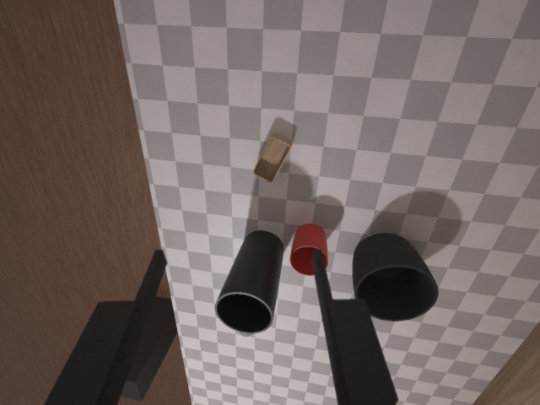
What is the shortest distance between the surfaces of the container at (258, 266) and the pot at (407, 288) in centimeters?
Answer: 13.0
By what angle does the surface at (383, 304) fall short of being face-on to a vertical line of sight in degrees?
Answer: 88
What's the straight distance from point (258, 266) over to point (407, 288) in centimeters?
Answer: 29.1
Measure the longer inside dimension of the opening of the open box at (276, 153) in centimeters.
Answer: 7.2
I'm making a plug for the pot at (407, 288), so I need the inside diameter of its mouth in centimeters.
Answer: 12.1
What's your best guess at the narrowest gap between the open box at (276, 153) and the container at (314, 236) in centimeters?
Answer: 11.3
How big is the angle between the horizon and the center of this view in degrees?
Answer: 60
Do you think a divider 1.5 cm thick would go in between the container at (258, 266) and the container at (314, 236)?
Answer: Yes
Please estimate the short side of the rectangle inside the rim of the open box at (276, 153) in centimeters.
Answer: 3.6
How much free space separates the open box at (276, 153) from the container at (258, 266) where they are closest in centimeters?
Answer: 12.1
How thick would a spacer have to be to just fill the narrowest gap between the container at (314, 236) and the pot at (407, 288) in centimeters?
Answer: 5.0
